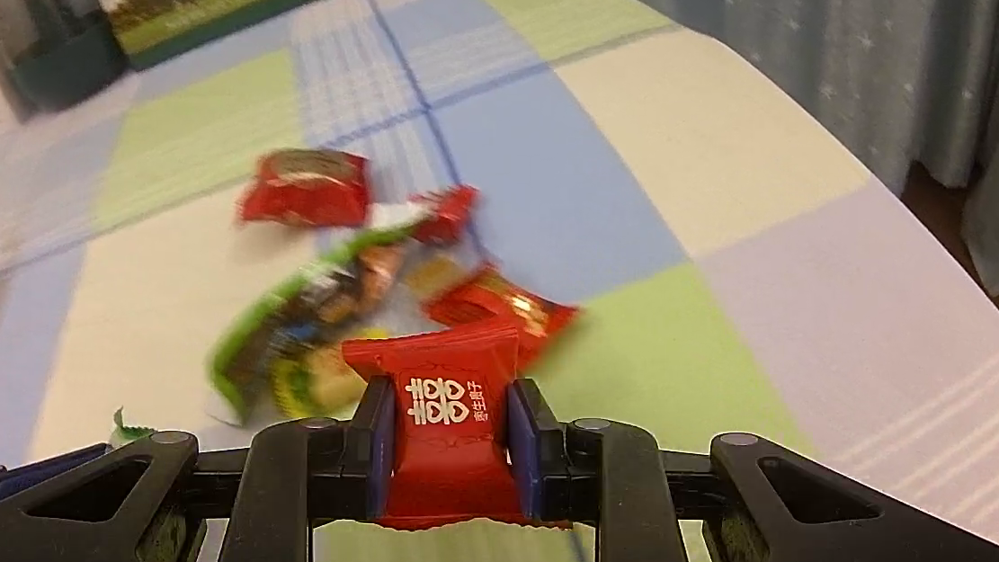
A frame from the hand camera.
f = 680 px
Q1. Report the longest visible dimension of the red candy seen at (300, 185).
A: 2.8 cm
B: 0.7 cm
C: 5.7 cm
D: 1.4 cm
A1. C

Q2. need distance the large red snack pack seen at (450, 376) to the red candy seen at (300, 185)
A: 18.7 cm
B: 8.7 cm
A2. A

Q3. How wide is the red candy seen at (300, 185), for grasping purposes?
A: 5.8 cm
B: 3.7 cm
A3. B

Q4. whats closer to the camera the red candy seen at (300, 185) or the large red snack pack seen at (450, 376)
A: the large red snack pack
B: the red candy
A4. A

